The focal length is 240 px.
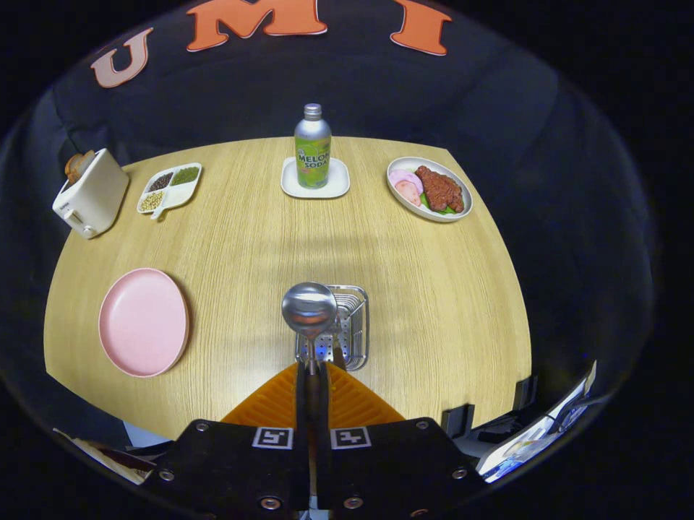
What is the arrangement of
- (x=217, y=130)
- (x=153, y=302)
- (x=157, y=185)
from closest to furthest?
1. (x=153, y=302)
2. (x=157, y=185)
3. (x=217, y=130)

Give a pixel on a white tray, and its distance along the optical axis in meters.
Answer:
(170,188), 0.393 meters

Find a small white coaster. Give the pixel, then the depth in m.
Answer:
(340, 186), 0.446 m

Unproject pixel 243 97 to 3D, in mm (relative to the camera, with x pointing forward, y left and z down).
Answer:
(455, 257, -523)

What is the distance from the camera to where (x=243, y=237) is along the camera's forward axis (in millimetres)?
369

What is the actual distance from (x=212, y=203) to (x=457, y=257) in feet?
1.574

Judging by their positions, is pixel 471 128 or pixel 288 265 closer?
pixel 288 265

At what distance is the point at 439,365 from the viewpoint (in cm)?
29.7

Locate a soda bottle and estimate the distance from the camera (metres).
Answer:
(312, 146), 0.330 metres

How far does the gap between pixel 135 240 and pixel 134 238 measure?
11mm

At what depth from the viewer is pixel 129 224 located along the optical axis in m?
0.351

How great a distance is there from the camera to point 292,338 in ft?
0.981

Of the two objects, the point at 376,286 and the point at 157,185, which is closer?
the point at 376,286

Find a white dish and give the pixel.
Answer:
(463, 209)

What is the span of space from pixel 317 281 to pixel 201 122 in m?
0.670

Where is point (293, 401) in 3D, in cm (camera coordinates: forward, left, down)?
(8.8, 2.2, 7.5)

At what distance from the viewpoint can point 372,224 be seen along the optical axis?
0.413 meters

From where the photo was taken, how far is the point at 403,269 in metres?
0.372

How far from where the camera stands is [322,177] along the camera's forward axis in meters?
0.411

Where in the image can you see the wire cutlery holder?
(350, 328)

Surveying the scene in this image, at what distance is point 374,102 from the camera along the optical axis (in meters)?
0.514

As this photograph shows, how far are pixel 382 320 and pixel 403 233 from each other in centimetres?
18.0

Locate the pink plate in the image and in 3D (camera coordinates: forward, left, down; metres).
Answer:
(143, 322), at (0.260, 0.319, 0.113)
